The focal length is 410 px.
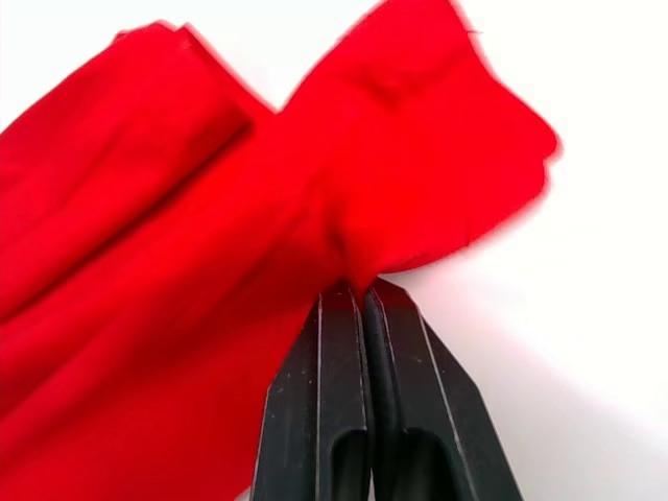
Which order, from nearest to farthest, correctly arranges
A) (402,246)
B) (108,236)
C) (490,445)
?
(490,445), (402,246), (108,236)

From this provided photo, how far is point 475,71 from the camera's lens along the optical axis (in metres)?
0.105

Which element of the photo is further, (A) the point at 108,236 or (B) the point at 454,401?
(A) the point at 108,236

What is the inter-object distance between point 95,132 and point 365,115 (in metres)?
0.088

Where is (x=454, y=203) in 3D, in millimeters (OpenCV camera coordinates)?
(28, -10, 95)

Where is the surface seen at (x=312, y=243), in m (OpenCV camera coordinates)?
(-0.005, -0.001, 0.093)

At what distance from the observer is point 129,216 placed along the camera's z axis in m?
0.118

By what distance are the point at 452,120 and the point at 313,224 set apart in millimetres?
44

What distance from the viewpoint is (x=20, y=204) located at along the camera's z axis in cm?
13.4

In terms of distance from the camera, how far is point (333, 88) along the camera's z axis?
0.106 metres

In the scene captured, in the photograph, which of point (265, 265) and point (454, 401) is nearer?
point (454, 401)

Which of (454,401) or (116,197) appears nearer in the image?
(454,401)

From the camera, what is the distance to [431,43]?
104 mm

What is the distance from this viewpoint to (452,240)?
0.093 metres

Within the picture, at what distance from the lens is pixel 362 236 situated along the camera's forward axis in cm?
8.8

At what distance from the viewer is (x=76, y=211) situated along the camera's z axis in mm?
126

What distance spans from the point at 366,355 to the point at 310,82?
0.243ft

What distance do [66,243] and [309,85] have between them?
8.6 cm

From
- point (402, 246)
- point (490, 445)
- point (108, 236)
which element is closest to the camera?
point (490, 445)

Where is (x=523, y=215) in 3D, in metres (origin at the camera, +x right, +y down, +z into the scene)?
(0.046, -0.008, 0.099)

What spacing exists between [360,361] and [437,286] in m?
0.043

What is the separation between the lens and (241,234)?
0.098 metres

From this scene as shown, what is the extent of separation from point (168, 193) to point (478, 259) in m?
0.088
